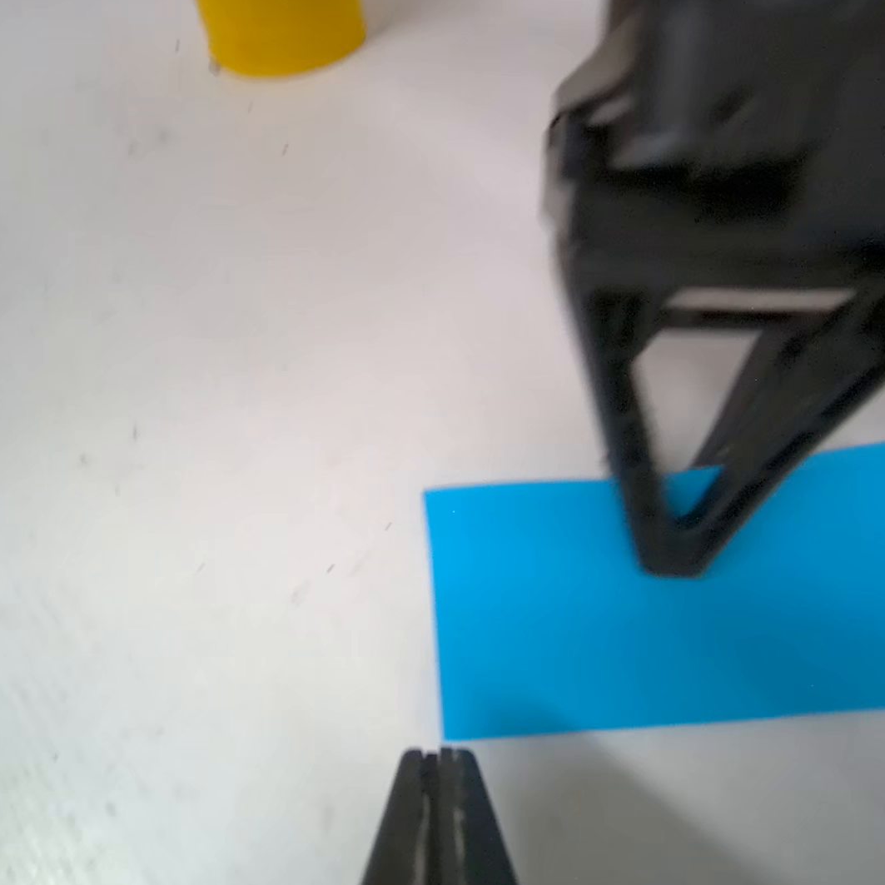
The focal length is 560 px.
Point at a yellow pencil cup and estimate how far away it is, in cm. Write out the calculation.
Location: (280, 14)
Opposite edges: (202, 20), (362, 20)
Size in pixels = 362 − 202 = 160 px
Physical size ≈ 8.3 cm
Depth = focal length × physical size / size in pixels = 560 × 8.3 / 160 = 29.1 cm
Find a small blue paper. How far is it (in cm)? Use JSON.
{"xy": [579, 642], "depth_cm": 13.8}
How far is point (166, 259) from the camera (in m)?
0.23
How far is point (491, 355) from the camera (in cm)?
18.8
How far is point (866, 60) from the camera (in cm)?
5.6
